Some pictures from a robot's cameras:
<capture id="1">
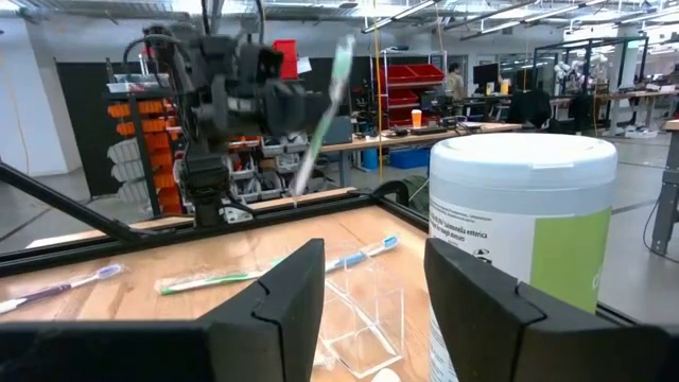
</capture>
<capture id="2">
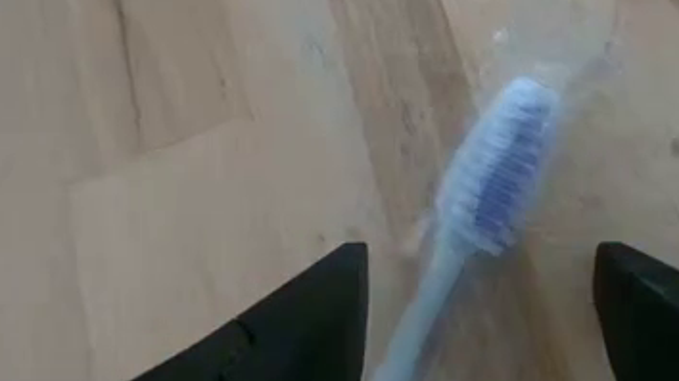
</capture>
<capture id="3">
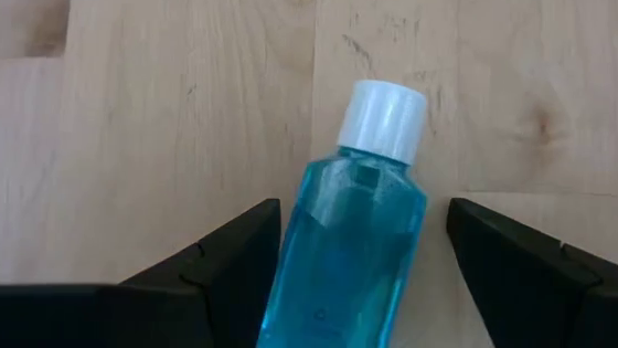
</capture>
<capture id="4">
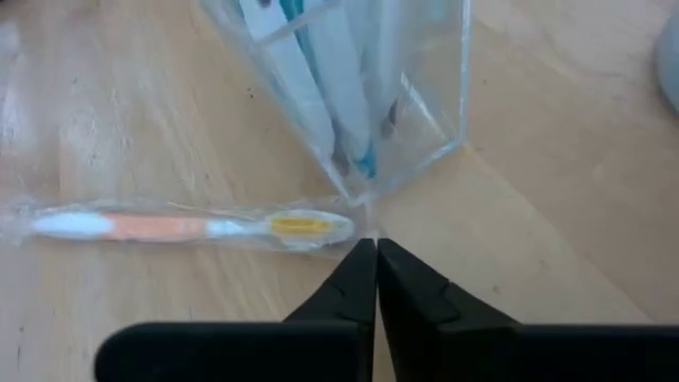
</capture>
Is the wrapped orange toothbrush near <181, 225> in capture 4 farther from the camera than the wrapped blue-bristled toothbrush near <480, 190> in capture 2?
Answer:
Yes.
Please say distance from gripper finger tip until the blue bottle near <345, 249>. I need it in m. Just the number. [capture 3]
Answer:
0.02
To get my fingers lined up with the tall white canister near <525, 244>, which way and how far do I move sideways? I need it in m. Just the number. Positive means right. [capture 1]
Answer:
+0.09
